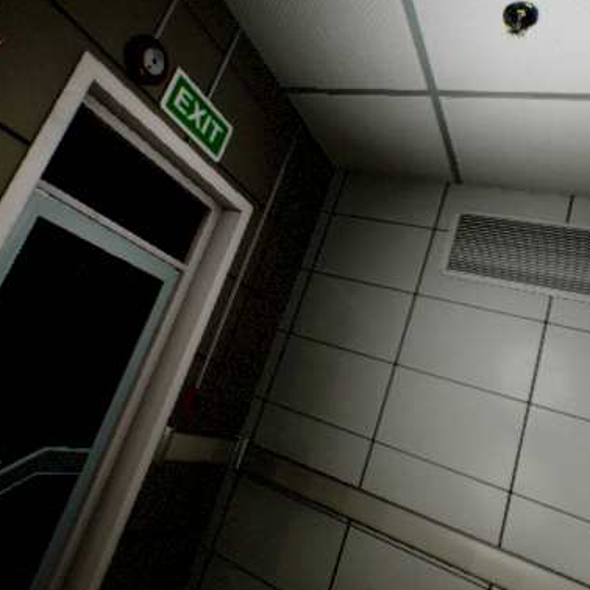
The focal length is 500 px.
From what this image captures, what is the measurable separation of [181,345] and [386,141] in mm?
1822

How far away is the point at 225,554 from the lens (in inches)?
132

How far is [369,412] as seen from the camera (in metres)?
3.22

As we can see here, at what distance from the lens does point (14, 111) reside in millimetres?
1804

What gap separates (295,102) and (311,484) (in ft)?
7.91

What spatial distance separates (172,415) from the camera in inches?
115

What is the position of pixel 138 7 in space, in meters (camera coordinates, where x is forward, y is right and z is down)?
(2.10, -0.67, -1.25)

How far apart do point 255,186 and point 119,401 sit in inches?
56.8

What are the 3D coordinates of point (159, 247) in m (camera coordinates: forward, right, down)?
(2.77, -0.73, -0.27)

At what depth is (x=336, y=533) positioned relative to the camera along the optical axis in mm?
3088

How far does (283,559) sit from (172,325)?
1.57 meters

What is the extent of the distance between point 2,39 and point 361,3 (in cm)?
145

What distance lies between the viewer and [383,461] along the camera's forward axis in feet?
10.1

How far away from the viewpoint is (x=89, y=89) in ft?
6.89

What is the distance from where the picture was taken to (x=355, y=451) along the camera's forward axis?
3184mm

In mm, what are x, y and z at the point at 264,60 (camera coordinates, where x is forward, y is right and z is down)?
(2827, -170, -1382)

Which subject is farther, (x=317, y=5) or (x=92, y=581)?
(x=92, y=581)

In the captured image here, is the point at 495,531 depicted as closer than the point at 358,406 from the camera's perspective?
Yes

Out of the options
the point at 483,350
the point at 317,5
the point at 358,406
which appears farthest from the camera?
the point at 358,406

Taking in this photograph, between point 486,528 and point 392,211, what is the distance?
6.80 feet

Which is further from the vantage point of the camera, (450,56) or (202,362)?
(202,362)

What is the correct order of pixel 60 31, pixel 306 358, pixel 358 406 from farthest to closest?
pixel 306 358 → pixel 358 406 → pixel 60 31

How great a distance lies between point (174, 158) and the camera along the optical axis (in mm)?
2531
